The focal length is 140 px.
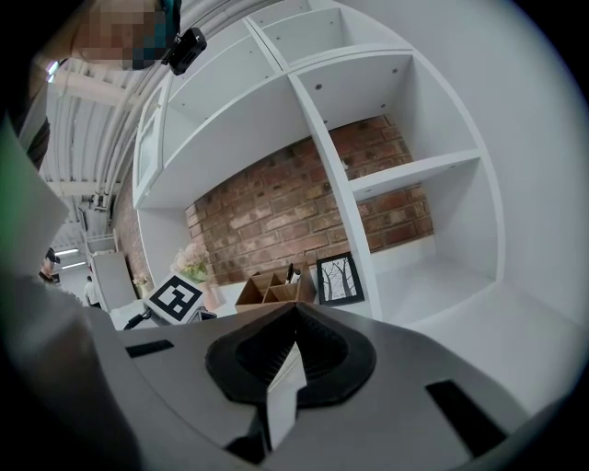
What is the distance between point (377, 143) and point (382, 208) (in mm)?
236

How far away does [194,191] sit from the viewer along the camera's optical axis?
1.640 ft

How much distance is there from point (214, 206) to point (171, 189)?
24.0 centimetres

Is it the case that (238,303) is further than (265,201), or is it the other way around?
(265,201)

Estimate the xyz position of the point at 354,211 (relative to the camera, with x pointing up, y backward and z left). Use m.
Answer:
(0.032, -0.178, -0.080)

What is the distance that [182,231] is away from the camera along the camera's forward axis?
573mm

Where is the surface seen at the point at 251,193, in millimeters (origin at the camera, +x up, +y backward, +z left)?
(177, -565, 188)

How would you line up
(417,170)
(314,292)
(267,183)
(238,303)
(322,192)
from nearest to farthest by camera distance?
(417,170)
(238,303)
(314,292)
(322,192)
(267,183)

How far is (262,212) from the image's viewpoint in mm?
561

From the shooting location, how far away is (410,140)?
0.922ft

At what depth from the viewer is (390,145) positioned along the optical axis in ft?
1.28

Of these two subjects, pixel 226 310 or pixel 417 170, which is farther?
pixel 226 310

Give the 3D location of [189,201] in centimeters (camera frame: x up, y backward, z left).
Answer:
(16.1, -55.5, 50.5)

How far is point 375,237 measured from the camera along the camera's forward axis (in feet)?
1.48

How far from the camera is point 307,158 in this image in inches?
19.02

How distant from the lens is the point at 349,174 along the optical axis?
17.72 inches

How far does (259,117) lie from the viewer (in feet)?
0.90

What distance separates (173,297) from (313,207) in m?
0.46

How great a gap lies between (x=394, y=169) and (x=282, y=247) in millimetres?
461

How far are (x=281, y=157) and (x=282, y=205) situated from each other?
19.4 cm

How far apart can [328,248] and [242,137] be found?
1.485 ft

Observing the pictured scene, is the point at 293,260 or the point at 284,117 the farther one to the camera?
the point at 293,260

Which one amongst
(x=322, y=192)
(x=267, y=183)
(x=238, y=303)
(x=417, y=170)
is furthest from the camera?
(x=267, y=183)
